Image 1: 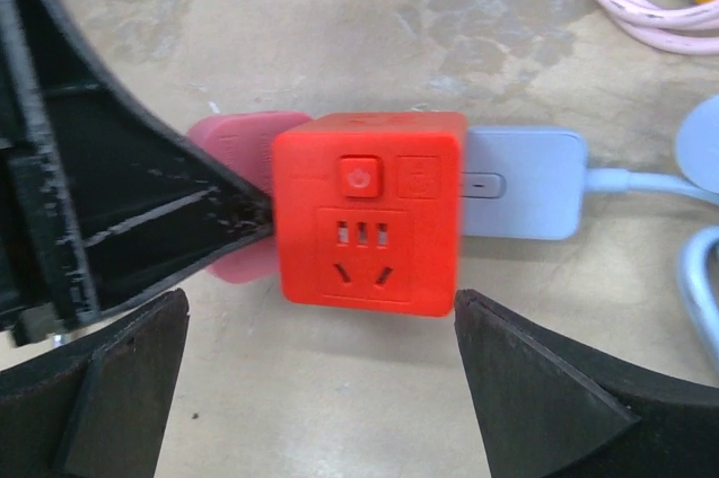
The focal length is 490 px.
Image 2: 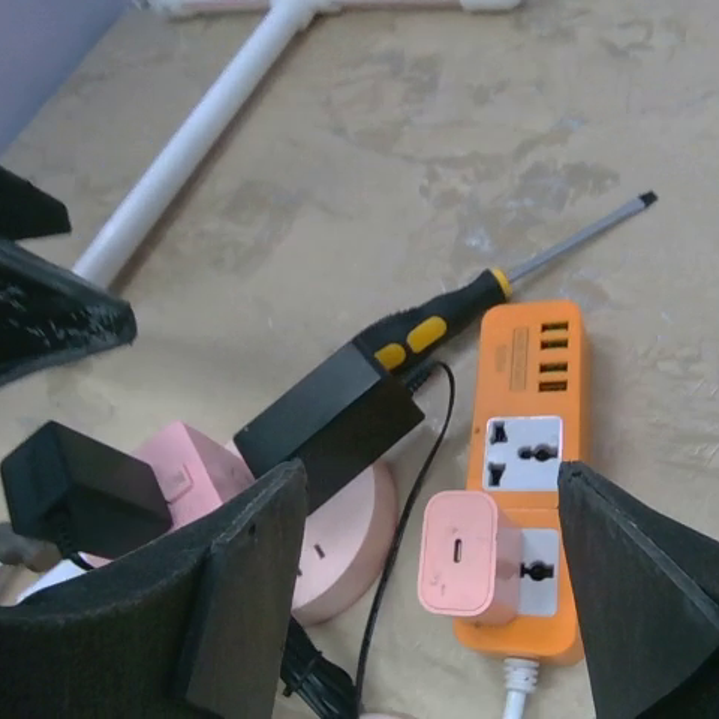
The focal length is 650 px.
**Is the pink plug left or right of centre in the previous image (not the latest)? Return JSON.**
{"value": "left"}

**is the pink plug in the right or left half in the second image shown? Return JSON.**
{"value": "right"}

